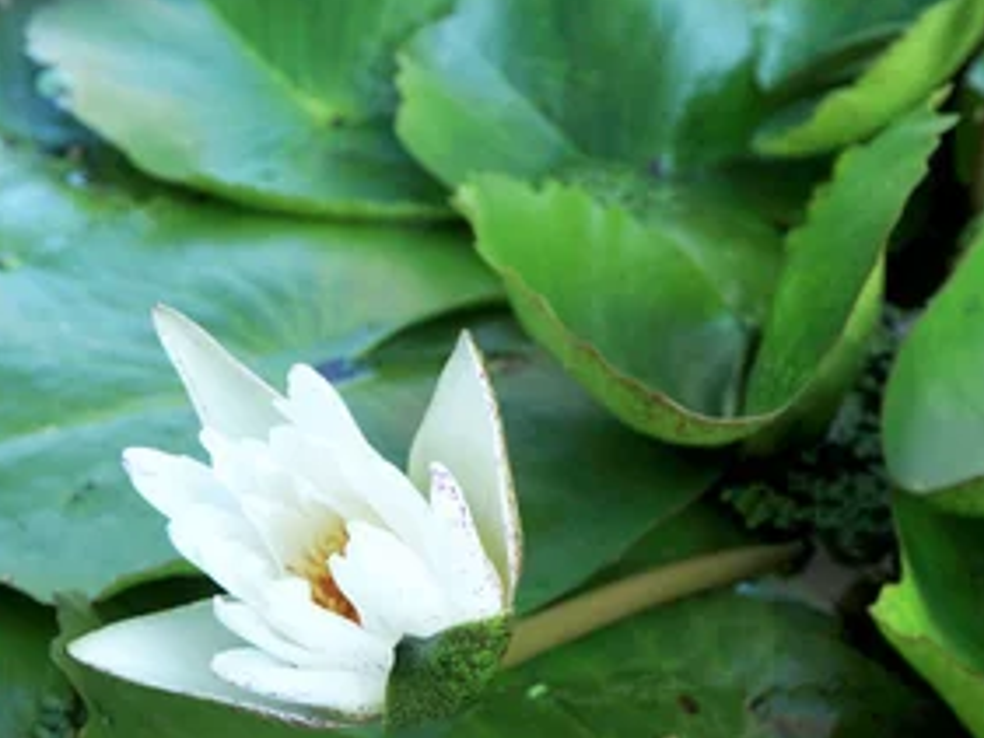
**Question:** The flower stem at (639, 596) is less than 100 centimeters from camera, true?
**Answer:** Yes

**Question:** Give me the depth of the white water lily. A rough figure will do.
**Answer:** Its depth is about 37 centimeters.

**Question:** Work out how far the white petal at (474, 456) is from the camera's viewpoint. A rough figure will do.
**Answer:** The white petal at (474, 456) sits about 37 centimeters away.

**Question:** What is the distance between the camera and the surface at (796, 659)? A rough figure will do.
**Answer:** I'd say 47 centimeters.

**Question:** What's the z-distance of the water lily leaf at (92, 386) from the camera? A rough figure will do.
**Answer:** It's roughly 52 centimeters from the lens.

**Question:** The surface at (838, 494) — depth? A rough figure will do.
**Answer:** Its depth is about 52 centimeters.

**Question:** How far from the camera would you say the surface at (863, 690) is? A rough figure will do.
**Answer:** Roughly 46 centimeters from the viewpoint.

